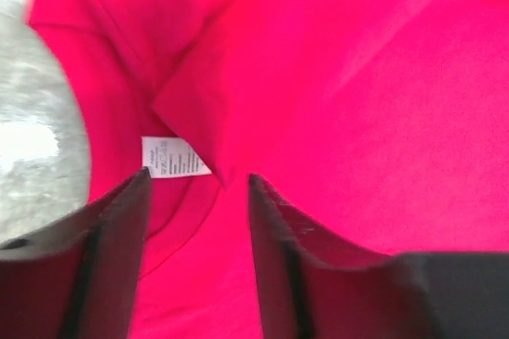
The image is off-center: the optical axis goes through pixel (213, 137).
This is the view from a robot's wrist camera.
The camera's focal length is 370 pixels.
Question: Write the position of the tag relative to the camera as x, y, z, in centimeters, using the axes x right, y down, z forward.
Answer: (-2.5, 1.2, 21.4)

